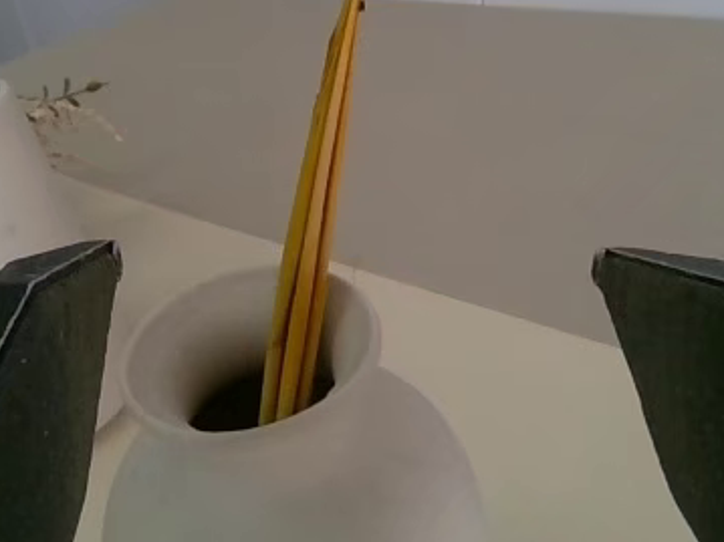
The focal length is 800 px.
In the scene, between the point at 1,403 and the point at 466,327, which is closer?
the point at 1,403

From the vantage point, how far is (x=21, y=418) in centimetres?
6.9

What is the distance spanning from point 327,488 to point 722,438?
77 millimetres

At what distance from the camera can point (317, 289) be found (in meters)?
0.151

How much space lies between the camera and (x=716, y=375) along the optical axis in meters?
0.082

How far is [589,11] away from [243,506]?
59.6cm

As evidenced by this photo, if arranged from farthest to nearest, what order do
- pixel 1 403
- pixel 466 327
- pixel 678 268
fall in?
1. pixel 466 327
2. pixel 678 268
3. pixel 1 403

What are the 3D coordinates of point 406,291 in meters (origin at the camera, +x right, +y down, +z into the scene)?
(0.021, 0.009, 0.391)

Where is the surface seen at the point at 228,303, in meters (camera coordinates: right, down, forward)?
(-0.029, 0.007, 0.171)

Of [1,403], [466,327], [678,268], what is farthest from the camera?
[466,327]

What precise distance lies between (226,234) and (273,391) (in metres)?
0.298

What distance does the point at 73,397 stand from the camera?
0.086 meters

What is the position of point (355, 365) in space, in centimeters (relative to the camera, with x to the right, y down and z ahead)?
(-0.1, 1.7, 15.0)

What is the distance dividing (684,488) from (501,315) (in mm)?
282

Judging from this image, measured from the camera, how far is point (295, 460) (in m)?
0.141

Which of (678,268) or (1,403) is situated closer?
(1,403)

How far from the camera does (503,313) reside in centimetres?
37.2

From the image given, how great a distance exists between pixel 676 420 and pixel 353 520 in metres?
0.072

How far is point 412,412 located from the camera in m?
0.165

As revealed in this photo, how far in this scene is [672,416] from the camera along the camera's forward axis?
0.301ft

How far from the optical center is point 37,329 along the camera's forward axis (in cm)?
7.4

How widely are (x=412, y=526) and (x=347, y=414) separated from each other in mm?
27
